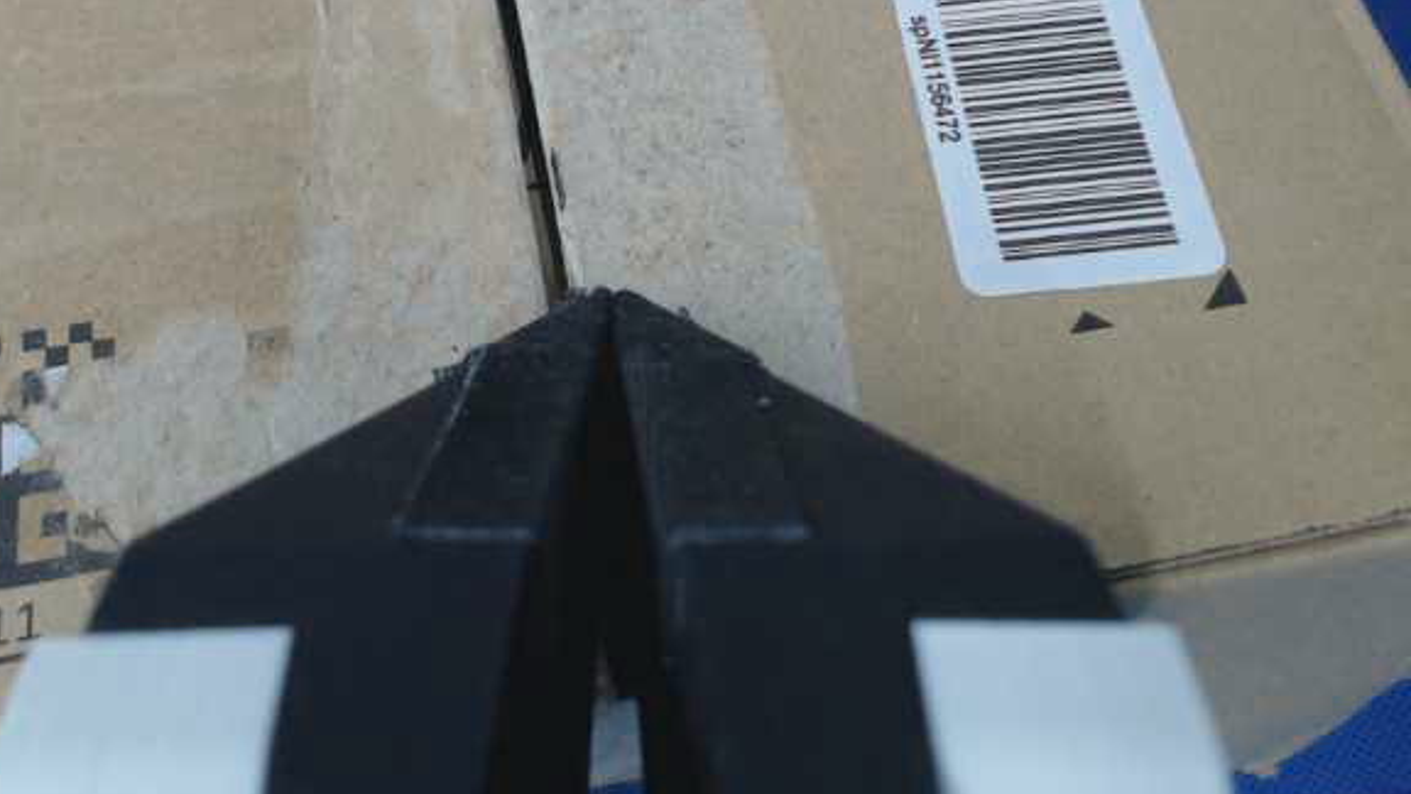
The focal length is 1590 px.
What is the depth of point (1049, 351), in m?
0.164
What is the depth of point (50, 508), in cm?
16.2
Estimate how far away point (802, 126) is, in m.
0.179
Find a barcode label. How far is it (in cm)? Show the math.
Location: (1071, 185)
Edge pixels: (922, 114), (1158, 57)
Apparent size = sqrt((1158 - 922)^2 + (114 - 57)^2) = 243 px
Actual size: about 2.8 cm
Distance from the camera = focal length * actual size / apparent size = 1590 * 2.8 / 243 = 18.3 cm
